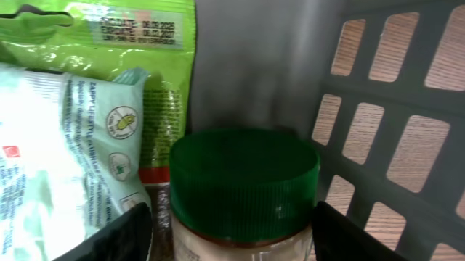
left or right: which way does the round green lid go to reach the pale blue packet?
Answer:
Left
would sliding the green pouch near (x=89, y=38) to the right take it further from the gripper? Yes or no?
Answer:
No
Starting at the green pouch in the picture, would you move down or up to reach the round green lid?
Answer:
Down
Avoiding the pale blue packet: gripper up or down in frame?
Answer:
Down
